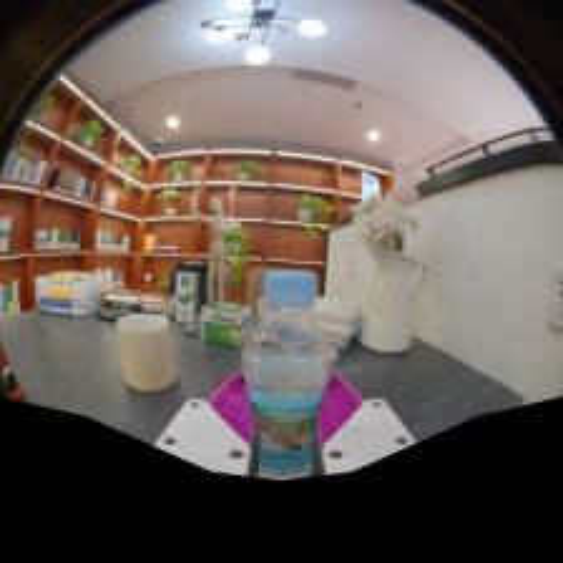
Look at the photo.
<question>How much larger is the depth of the small green plant at [235, 245] than that of the pale cream cup at [149, 353]? Report lengths in m.</question>
<answer>The gap is 2.02 metres.</answer>
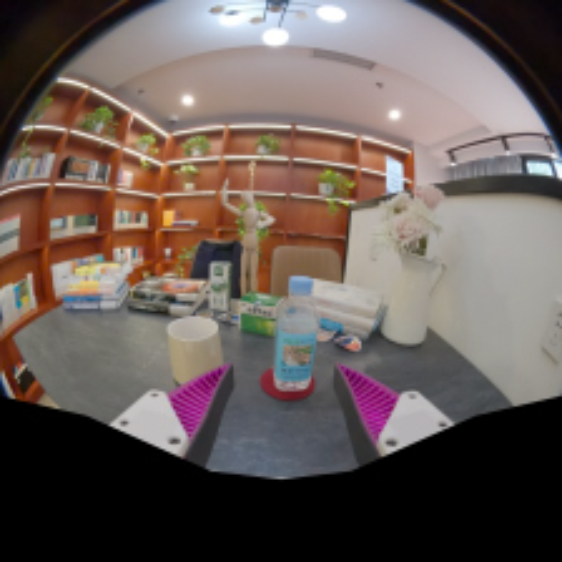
<question>How much larger is the depth of the green packet at [257, 312] than that of the pale cup at [194, 349]? Report lengths in m.</question>
<answer>The gap is 0.20 metres.</answer>
